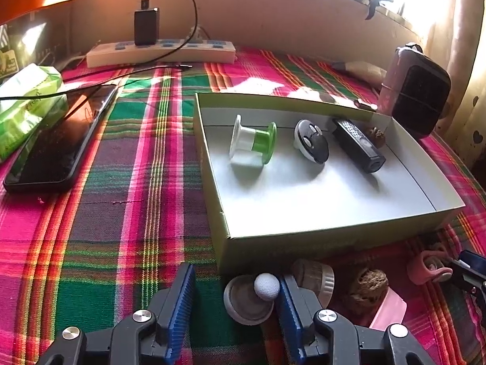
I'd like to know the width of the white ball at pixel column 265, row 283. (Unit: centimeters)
1.2 centimeters.
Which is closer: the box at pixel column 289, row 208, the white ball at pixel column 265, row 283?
The white ball.
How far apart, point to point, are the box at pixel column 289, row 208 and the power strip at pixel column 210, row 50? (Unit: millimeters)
313 millimeters.
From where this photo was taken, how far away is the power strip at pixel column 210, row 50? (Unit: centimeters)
33.6 centimeters.
